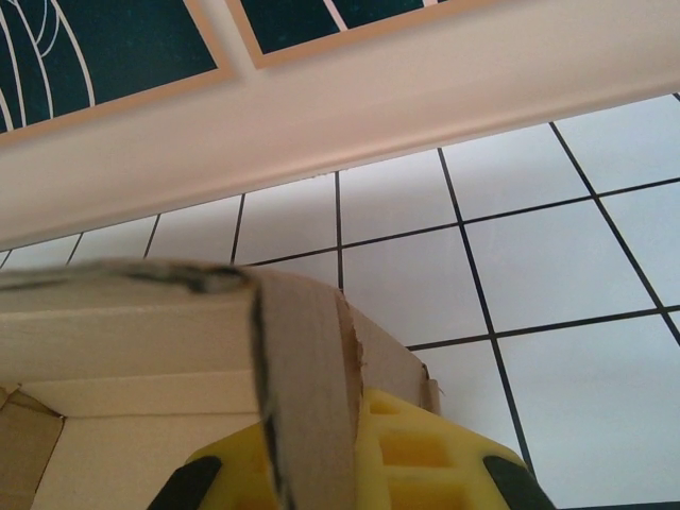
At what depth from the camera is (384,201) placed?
37.1 cm

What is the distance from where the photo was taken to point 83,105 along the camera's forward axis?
15.48 inches

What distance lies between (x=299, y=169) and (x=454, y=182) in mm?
159

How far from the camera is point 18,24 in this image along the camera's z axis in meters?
0.339

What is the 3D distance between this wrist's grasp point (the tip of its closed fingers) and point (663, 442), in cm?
21.1

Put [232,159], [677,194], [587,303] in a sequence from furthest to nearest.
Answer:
[232,159] → [677,194] → [587,303]

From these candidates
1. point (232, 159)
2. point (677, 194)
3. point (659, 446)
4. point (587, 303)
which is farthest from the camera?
point (232, 159)

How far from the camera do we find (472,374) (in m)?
0.259

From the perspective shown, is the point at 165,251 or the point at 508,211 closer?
the point at 508,211

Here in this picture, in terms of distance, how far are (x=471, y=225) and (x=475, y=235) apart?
10mm

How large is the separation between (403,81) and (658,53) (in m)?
0.217

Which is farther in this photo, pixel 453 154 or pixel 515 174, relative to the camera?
pixel 453 154

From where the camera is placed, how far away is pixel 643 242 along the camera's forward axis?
0.280m

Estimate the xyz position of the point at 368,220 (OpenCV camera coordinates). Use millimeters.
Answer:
(24, -34, 362)

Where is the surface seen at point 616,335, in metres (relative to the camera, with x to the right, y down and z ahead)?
(0.166, 0.045, 0.250)

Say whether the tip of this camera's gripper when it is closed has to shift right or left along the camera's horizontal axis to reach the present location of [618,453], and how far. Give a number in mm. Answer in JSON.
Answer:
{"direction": "right", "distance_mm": 142}

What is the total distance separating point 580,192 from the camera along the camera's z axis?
319 mm

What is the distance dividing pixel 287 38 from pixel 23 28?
215 mm

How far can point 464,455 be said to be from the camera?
64mm

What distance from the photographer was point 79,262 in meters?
0.440

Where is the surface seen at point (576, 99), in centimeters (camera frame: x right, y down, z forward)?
(21.7, -14.7, 38.1)

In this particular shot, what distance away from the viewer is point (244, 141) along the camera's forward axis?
16.62 inches

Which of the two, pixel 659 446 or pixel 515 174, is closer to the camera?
pixel 659 446

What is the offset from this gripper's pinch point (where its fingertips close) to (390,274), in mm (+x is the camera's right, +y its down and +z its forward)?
(37, -23, 229)

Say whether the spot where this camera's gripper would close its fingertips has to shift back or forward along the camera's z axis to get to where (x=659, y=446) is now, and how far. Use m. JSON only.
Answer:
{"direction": "forward", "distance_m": 0.119}

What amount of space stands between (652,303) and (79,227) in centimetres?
54.3

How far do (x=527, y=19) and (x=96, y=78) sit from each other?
0.374 meters
